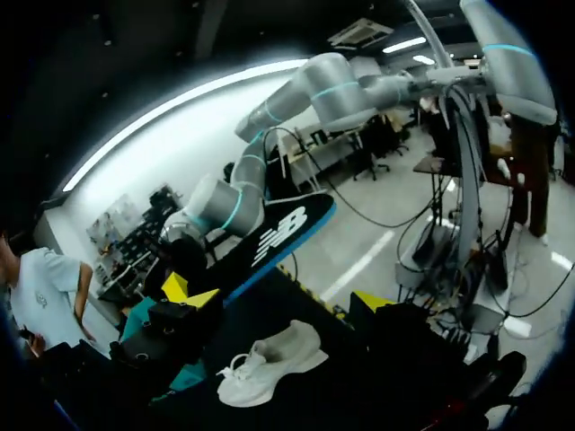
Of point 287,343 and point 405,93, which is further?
point 405,93

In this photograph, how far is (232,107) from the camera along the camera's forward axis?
2788 mm

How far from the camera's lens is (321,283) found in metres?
1.539

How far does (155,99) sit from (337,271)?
3391 mm

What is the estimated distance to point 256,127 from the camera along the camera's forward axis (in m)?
0.561

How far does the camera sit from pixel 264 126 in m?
0.547

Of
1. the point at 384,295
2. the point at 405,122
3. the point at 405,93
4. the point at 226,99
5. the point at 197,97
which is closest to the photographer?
the point at 405,93

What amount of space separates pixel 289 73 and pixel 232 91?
133.7cm

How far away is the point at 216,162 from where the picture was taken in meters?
2.869

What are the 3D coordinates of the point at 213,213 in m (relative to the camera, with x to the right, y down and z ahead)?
(-0.162, -0.016, 0.391)

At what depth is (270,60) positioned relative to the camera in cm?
244.2

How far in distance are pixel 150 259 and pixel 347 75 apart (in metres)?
3.512

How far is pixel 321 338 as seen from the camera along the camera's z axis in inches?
15.19

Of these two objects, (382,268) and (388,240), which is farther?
(388,240)

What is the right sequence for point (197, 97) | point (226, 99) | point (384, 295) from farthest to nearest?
point (226, 99) > point (197, 97) > point (384, 295)

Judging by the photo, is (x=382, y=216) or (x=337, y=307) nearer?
(x=337, y=307)

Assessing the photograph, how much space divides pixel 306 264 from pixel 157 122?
313.0 centimetres

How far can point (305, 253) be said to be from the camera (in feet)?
6.574

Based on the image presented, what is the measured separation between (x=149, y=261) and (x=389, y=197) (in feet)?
12.613

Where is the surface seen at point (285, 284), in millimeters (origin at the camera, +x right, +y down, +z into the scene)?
(-9, 214, 612)

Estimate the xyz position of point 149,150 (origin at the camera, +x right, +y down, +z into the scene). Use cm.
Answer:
(-222.7, -112.8, 230.6)

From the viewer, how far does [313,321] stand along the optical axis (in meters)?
0.441

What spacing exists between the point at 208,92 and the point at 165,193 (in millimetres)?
1907
